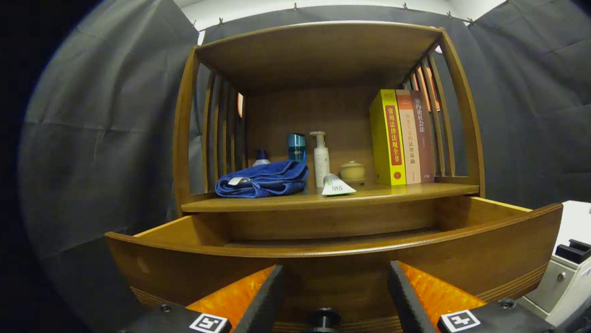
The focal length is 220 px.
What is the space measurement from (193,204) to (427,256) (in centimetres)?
40.8

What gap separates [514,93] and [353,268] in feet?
5.382

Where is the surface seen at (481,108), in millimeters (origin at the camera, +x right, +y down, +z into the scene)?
(1045, -423, 905)

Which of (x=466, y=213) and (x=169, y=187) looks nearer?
(x=466, y=213)

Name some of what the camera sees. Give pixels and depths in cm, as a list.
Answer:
- cabinet (322, 51): 48.3 cm
- folded towel (264, 178): 47.1 cm

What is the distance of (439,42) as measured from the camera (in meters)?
0.351

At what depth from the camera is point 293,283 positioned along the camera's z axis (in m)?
0.145

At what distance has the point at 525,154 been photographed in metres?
0.788

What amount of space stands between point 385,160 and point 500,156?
3.184 feet

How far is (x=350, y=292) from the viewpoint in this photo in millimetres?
137

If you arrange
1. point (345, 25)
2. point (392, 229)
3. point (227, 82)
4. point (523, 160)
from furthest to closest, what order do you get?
1. point (523, 160)
2. point (227, 82)
3. point (392, 229)
4. point (345, 25)

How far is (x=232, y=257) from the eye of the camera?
0.509 ft

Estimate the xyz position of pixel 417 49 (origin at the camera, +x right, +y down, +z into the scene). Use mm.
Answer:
(287, -353, 426)

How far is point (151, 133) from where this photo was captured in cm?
86.1

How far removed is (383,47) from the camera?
44.4cm

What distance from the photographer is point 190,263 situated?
0.532 feet

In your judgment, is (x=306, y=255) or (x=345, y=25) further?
(x=345, y=25)

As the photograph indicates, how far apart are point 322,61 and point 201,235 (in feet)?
1.831
